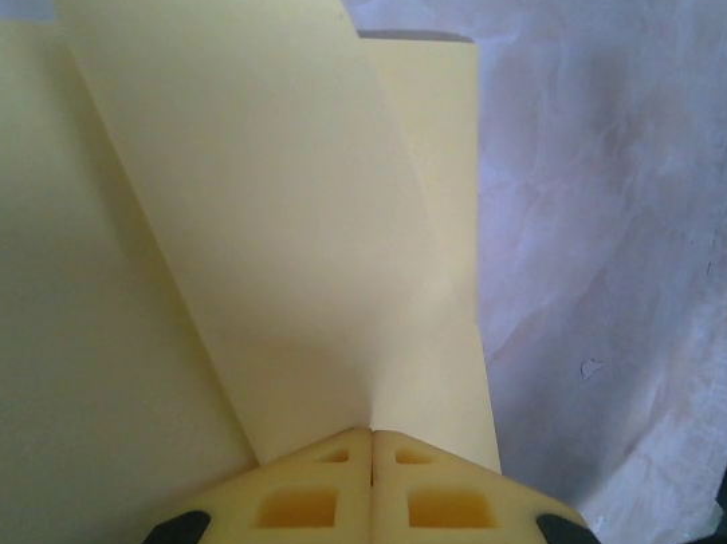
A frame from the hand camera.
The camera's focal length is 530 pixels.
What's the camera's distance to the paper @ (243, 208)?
7.0 centimetres.
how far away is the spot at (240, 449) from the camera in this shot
7.8 centimetres.
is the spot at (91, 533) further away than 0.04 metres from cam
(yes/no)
Yes.
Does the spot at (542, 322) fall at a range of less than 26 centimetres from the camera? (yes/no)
Yes.
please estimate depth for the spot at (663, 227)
18.2 centimetres.
